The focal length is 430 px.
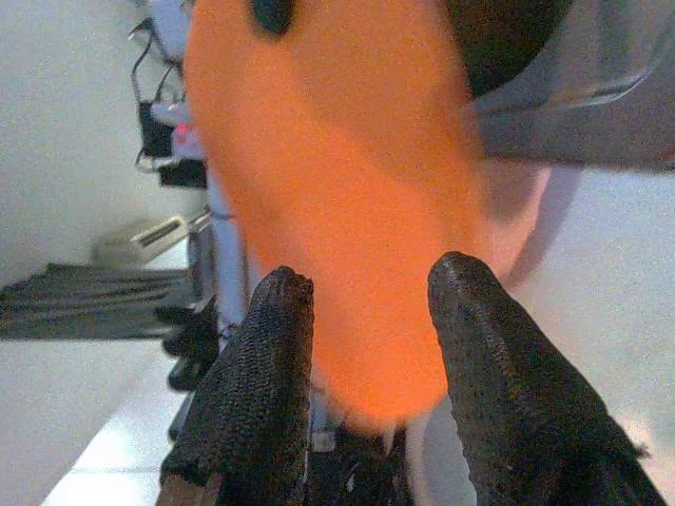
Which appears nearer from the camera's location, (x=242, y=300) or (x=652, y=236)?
(x=652, y=236)

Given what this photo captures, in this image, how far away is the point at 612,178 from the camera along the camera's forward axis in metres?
0.140

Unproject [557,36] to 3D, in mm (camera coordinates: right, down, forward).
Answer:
(85, -87, 167)

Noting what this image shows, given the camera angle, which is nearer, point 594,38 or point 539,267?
point 594,38

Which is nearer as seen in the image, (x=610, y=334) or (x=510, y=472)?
(x=510, y=472)

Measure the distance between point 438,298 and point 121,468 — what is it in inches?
39.50

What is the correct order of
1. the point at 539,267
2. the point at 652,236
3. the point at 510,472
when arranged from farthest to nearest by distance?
the point at 539,267 → the point at 652,236 → the point at 510,472

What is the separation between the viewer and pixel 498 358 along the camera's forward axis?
65 mm

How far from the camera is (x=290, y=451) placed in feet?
0.206

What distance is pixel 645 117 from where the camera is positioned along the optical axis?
0.120 meters

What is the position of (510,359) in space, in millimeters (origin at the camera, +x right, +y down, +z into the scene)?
(25, 16, 64)

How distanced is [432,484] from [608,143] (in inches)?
13.35

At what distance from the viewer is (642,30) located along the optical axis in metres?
0.123

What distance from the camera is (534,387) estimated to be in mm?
60

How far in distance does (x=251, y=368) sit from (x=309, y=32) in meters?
0.154

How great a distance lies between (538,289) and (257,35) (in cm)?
17.1

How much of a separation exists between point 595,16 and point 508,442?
0.150 m

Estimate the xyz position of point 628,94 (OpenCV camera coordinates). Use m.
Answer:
(0.086, -0.049, 0.127)

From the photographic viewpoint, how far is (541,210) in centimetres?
18.2

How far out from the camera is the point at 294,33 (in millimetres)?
179

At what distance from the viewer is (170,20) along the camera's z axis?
472 millimetres

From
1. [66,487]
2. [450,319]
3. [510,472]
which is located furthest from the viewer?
[66,487]

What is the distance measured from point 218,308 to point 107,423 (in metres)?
0.650
